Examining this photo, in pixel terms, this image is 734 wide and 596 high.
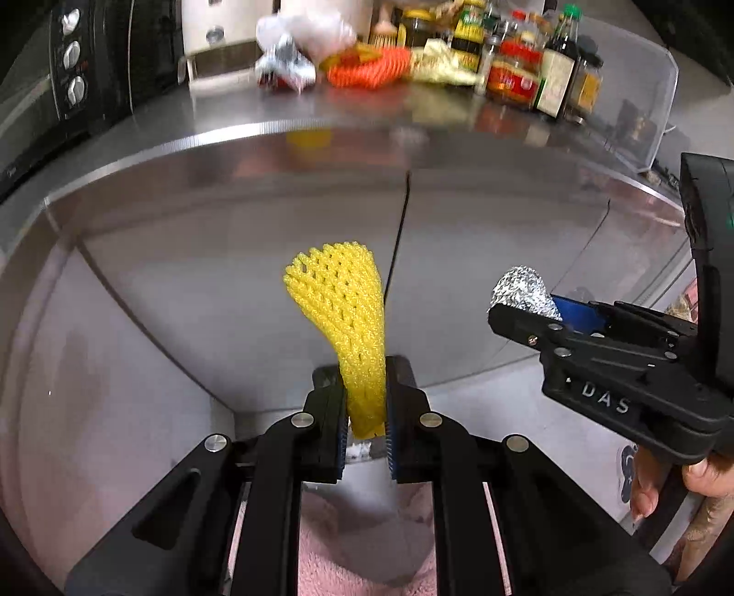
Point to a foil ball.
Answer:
(523, 289)

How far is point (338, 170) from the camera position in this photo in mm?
196

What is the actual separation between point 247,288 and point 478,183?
0.28m

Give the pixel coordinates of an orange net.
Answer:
[369, 71]

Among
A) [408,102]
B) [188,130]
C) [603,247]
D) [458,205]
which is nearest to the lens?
[188,130]

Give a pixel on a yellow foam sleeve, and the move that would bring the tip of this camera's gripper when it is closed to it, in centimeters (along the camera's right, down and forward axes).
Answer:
(342, 321), offset (-1.0, -2.4, -1.7)

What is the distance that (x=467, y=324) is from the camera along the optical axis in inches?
20.47

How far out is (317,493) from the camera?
642mm

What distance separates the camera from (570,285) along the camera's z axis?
494 mm

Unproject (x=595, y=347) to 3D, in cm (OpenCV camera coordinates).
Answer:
(9.0, 2.1, 8.3)

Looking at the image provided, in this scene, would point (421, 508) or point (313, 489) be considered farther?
point (313, 489)

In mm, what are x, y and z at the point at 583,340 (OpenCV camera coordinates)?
(89, 19, 90)

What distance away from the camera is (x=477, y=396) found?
0.85 meters

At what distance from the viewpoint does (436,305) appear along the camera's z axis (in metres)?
0.44

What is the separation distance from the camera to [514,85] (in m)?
0.29

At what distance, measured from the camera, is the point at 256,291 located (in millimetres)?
322

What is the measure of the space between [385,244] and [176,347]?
1.220ft

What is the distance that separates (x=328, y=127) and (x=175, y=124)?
15.4cm

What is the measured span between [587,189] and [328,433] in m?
0.37

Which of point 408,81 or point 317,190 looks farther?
point 408,81
